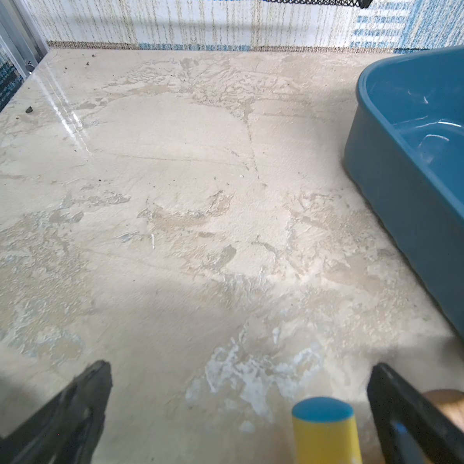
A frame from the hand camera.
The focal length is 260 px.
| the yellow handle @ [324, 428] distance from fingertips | 3 centimetres |
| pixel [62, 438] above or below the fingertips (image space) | below |
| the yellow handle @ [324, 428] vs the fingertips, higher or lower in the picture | lower |
